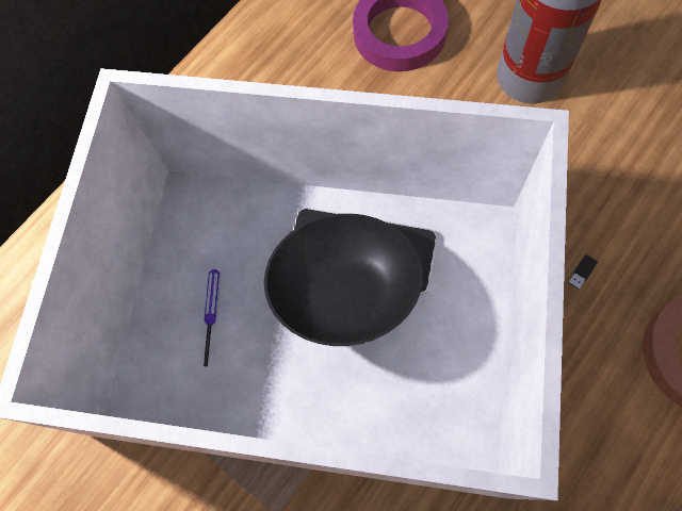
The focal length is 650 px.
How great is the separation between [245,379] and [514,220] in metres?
0.315

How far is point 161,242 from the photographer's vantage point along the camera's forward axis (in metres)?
0.690

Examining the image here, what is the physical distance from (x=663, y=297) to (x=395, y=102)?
33.7cm

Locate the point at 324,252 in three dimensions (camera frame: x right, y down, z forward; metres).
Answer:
(-0.017, -0.003, 0.658)

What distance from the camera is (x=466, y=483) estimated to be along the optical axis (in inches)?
17.10

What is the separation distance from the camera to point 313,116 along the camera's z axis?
570mm

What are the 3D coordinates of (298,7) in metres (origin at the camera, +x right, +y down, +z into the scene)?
(-0.051, -0.302, 0.791)

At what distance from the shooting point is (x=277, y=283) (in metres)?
0.623

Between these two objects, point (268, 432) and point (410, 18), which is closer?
point (268, 432)

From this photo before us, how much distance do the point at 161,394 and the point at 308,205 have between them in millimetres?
243

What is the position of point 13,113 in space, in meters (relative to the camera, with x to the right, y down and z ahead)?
(-0.382, -0.166, 0.757)

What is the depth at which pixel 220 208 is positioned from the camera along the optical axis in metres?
0.700

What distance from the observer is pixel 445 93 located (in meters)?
0.738

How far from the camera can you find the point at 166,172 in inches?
28.13

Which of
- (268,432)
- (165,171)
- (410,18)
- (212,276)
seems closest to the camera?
(268,432)

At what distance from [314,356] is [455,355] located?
5.41 inches

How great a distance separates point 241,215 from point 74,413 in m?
0.291

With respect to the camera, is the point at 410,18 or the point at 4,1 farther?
the point at 410,18

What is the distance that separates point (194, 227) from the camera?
0.694 meters

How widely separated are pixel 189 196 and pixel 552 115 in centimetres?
38.5

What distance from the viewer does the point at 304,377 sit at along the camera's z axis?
2.074 feet

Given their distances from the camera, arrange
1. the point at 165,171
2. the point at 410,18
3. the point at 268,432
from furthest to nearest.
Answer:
1. the point at 410,18
2. the point at 165,171
3. the point at 268,432

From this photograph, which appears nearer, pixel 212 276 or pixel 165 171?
pixel 212 276
